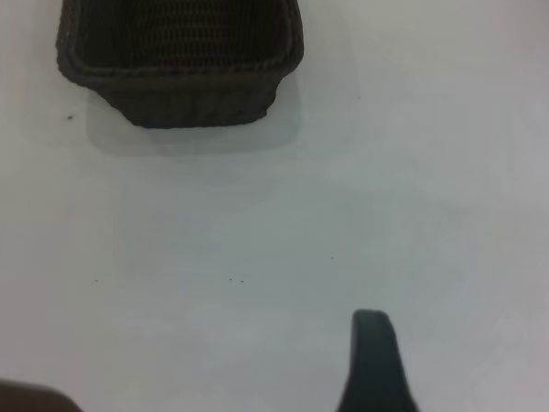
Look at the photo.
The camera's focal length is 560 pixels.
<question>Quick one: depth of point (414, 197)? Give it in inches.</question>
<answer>19.9 inches</answer>
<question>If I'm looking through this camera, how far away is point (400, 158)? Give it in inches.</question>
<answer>20.8 inches</answer>
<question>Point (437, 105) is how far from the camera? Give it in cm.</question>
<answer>56.6 centimetres</answer>
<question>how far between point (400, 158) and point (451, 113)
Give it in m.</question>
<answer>0.082 metres</answer>
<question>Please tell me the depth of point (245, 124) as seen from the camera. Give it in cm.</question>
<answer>53.9 centimetres</answer>
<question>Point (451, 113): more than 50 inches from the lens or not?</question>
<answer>No</answer>
